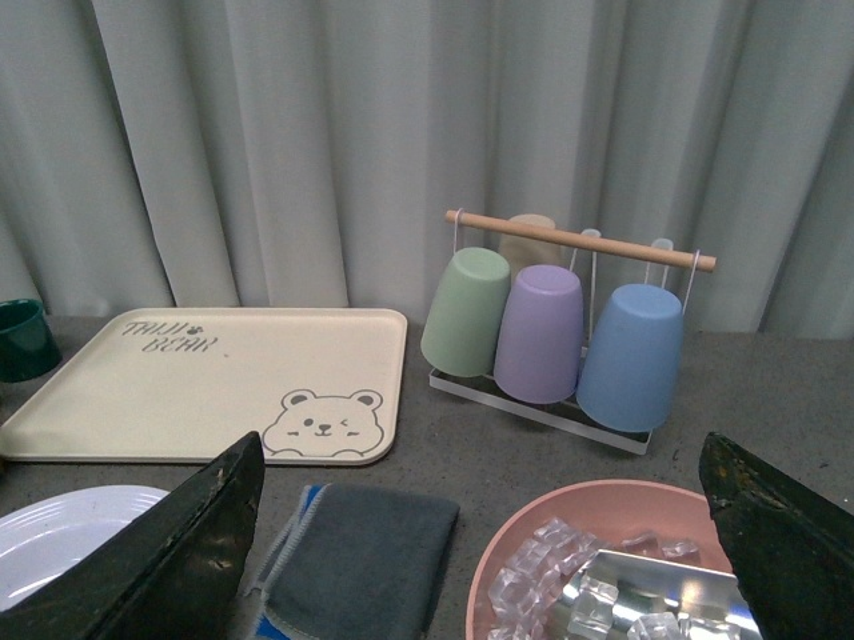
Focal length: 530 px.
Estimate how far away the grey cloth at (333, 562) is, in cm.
38.0
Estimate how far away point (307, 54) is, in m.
0.53
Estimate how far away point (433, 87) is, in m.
0.54
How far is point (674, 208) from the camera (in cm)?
59.9
